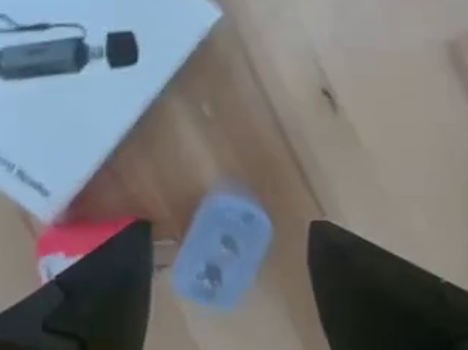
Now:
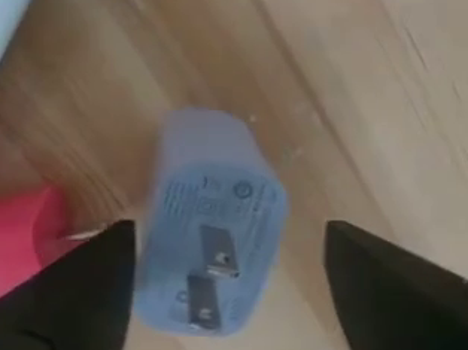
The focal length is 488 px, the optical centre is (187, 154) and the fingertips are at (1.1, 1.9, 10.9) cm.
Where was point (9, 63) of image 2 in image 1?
[129, 139]
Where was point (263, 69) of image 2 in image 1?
[274, 157]
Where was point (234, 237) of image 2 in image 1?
[238, 243]
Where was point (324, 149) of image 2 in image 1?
[306, 207]
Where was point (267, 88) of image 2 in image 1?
[275, 169]
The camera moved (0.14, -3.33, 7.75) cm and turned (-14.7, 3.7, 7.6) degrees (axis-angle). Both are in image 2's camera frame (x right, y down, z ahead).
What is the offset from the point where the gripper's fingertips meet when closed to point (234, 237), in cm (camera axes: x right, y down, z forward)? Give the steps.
In image 1: (238, 243)
Lens distortion: small
Corrected for the turn = (238, 243) rotated by (14.7, -3.7, -7.6) degrees = (209, 112)
Parallax in y = 112 - 237 = -125 px
Pixels from centre = 112 - 154 = -42 px
Depth = (focal length * move down - pixels from centre * move ahead) / parallax = (488 * (-3.33) - (-42) * 7.75) / (-125) = (-1625.04 - (-325.5)) / (-125) = -1299.54 / (-125) = 10.4 cm
Right of the camera = (x - centre x) * depth / focal length = (234 - 187) * 10.4 / 488 = 1.0 cm
Down from the camera = (y - centre y) * depth / focal length = (237 - 154) * 10.4 / 488 = 1.8 cm
Offset = (right, down, depth) - fingertips = (1.0, 1.8, 10.4) - (1.1, 1.9, 10.9) = (-0.1, -0.1, -0.5) cm
Between the fingers? yes
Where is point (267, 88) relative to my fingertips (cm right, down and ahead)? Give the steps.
In image 1: (275, 169)
Lens distortion: small
Corrected for the turn = (275, 169) rotated by (14.7, -3.7, -7.6) degrees = (238, 33)
Parallax in y = 33 - 88 = -55 px
Pixels from centre = 33 - 154 = -121 px
Depth = (focal length * move down - pixels from centre * move ahead) / parallax = (488 * (-3.33) - (-121) * 7.75) / (-55) = (-1625.04 - (-937.75)) / (-55) = -687.29 / (-55) = 12.5 cm
Right of the camera = (x - centre x) * depth / focal length = (267 - 187) * 12.5 / 488 = 2.0 cm
Down from the camera = (y - centre y) * depth / focal length = (88 - 154) * 12.5 / 488 = -1.7 cm
Offset = (right, down, depth) - fingertips = (2.0, -1.7, 12.5) - (1.1, 1.9, 10.9) = (0.9, -3.6, 1.6) cm
Between the fingers? no
